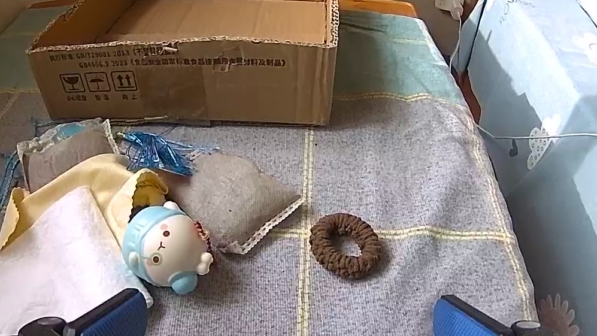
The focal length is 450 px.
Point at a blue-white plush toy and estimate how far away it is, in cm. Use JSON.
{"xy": [164, 247], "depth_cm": 23.2}
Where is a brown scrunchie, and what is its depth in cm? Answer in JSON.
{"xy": [331, 226], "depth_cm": 28.2}
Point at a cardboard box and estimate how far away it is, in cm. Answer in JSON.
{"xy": [218, 50], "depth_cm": 30.5}
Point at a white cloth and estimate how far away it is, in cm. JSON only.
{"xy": [65, 266], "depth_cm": 24.7}
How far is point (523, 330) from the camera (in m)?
0.087
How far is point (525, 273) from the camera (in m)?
0.277
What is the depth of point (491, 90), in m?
1.001
